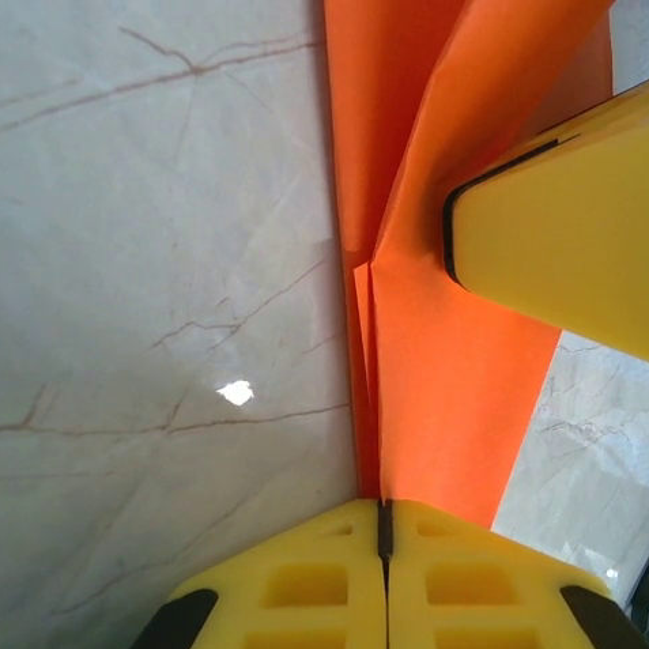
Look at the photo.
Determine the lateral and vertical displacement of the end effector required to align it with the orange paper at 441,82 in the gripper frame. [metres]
0.008 m right; 0.071 m up.
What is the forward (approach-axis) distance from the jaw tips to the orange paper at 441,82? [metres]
0.016 m.
